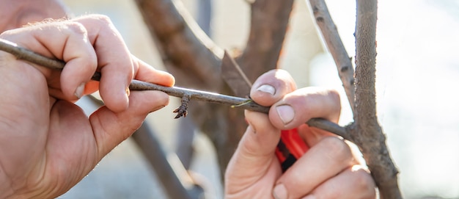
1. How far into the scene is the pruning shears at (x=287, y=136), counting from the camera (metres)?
0.681 meters
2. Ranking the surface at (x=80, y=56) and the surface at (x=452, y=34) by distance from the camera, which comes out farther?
The surface at (x=452, y=34)
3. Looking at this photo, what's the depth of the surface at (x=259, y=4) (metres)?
0.832 meters
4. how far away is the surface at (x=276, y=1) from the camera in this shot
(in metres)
0.822 meters
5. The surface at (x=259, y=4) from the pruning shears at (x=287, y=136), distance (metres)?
0.190 meters
